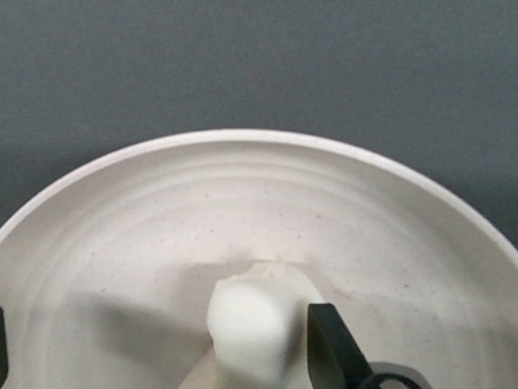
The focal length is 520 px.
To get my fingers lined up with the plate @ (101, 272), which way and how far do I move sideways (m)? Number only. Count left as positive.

0.020

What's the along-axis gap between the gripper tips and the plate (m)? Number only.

0.016

